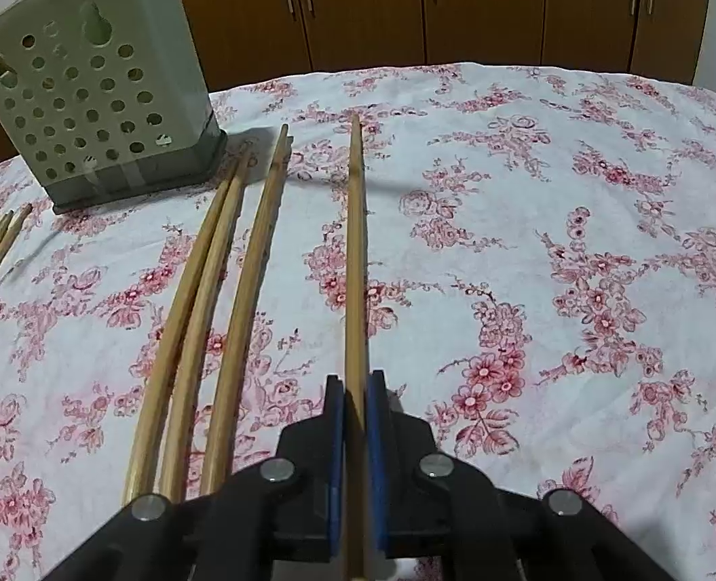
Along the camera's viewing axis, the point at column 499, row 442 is 11.7 centimeters out.
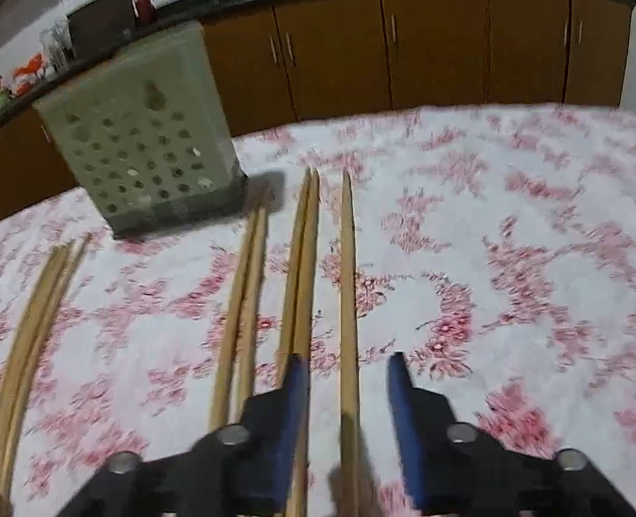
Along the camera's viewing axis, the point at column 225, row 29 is 113.4 centimeters out.
